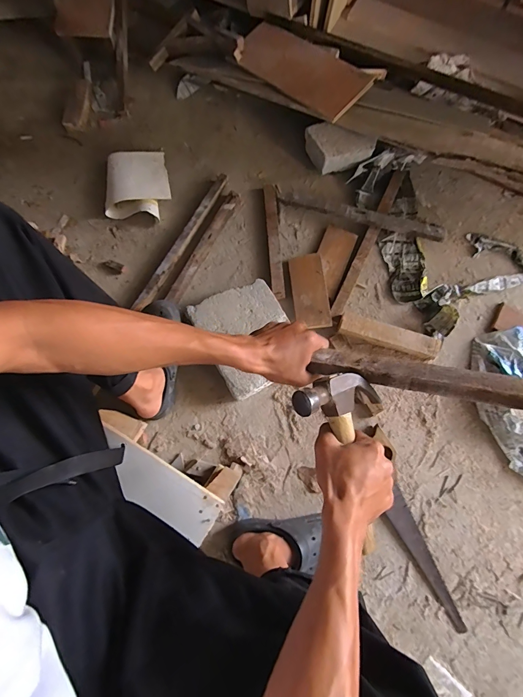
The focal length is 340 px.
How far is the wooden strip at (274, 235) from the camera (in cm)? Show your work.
Endpoints: (269, 185), (279, 300)
Physical size ≈ 31.1 cm
Size in pixels = √((279 − 269)² + (300 − 185)²) = 115 px
Depth = focal length × physical size ÷ size in pixels = 340 × 31.1 ÷ 115 = 91.9 cm
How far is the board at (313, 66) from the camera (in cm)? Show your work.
Endpoints: (242, 39), (358, 100)
Physical size ≈ 36.8 cm
Size in pixels = √((358 − 242)² + (100 − 39)²) = 131 px
Depth = focal length × physical size ÷ size in pixels = 340 × 36.8 ÷ 131 = 95.5 cm
